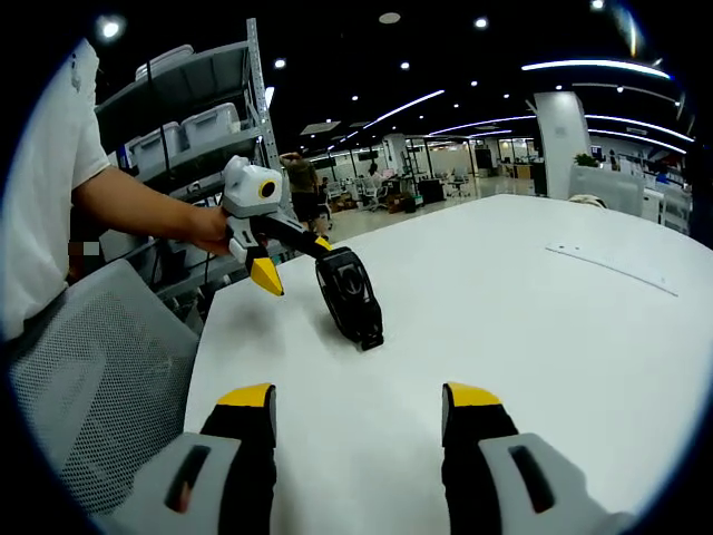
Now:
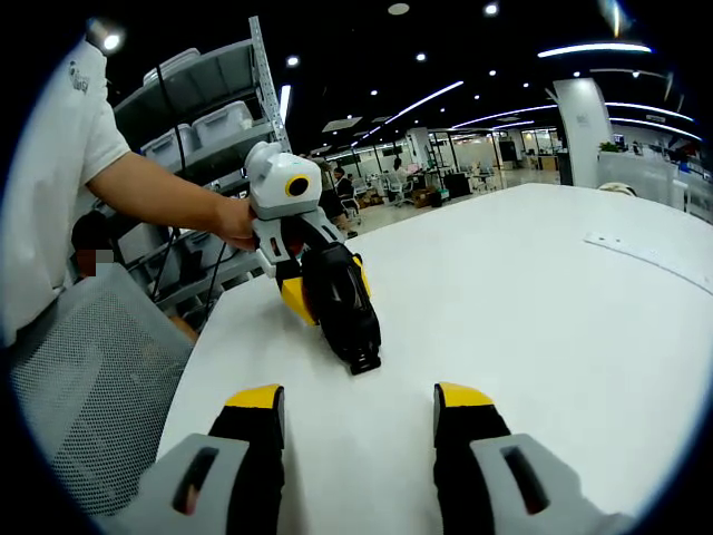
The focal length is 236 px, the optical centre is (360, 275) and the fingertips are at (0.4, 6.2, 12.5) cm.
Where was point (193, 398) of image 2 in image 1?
[204, 391]
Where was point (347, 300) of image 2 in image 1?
[360, 293]
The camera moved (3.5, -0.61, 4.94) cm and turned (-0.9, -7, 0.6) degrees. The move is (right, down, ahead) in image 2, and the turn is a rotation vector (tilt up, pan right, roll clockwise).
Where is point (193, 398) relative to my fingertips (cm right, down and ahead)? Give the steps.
Same point in image 1: (204, 391)
Lens distortion: too large to triangulate
Estimated depth ≈ 17.4 cm
Right of the camera ≈ -17.3 cm
Down from the camera ≈ 12.8 cm
From the fingertips = (right, down, depth) − fingertips = (-17.3, 12.8, 17.4) − (0.4, 6.2, 12.5) = (-17.7, 6.6, 4.9) cm
If I closed now, would that point be between the fingertips? no
